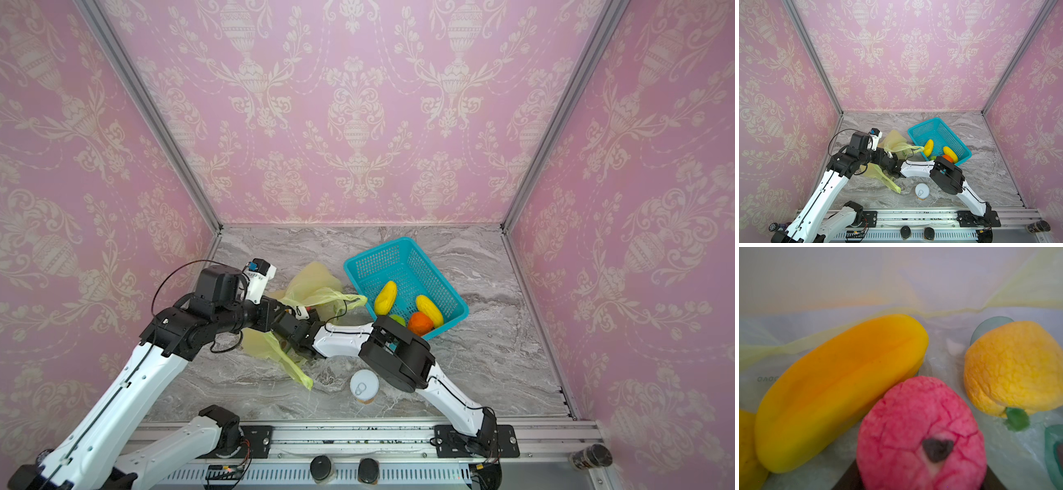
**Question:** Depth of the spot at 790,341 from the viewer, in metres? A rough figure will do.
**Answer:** 0.16 metres.

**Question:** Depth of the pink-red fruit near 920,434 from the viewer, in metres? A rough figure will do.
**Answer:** 0.06 metres.

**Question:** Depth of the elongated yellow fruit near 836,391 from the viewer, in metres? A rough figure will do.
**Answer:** 0.08 metres.

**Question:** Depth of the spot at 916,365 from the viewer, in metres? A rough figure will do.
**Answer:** 0.10 metres.

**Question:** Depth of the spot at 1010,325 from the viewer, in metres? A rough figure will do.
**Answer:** 0.09 metres.

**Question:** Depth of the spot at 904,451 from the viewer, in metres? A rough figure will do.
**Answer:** 0.06 metres.

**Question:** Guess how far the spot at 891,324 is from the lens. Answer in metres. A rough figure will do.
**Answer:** 0.10 metres.

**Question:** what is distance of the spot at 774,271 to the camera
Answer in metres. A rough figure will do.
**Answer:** 0.20 metres.

